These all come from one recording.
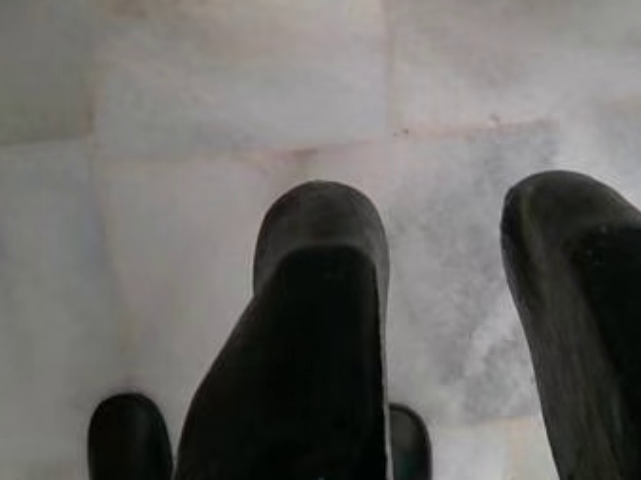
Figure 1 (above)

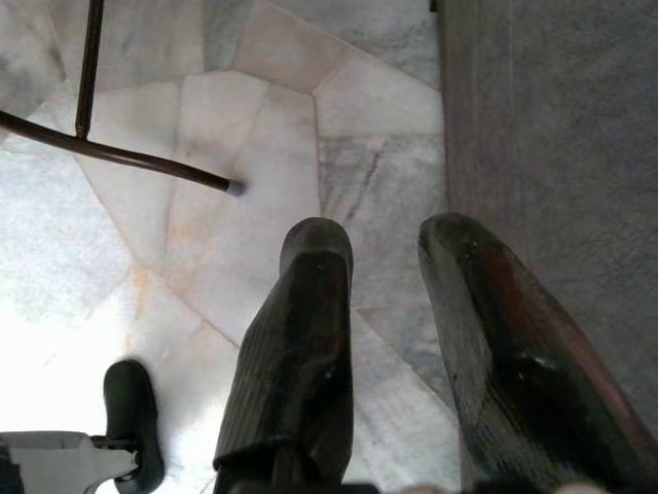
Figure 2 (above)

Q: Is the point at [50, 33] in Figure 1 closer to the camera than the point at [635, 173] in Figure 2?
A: no
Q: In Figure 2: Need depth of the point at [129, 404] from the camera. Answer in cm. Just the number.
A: 60.4
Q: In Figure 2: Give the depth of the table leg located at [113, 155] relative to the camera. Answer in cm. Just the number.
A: 58.0
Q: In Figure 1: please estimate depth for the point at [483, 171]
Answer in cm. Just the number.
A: 64.5
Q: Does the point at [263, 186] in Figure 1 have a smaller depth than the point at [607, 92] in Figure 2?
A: no
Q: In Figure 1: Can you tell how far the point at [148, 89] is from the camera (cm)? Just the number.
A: 68.7
